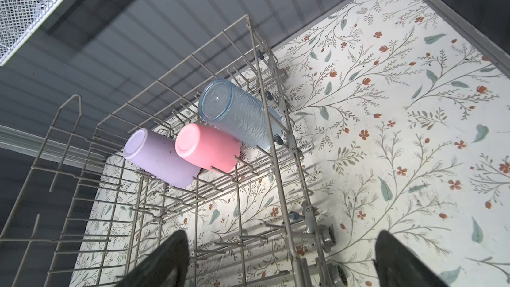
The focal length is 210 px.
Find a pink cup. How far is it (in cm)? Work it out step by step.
Pixel: (207, 147)
Edge pixels: (177, 137), (234, 156)
Size in pixels = √((234 − 177)² + (156 − 137)²) = 60 px
Physical size ≈ 10.6 cm
Depth = focal length × physical size / size in pixels = 210 × 10.6 / 60 = 37.1 cm
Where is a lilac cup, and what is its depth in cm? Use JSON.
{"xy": [150, 151], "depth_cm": 38.0}
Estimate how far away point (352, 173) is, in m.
0.345
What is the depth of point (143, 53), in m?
0.556
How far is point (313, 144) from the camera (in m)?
0.402
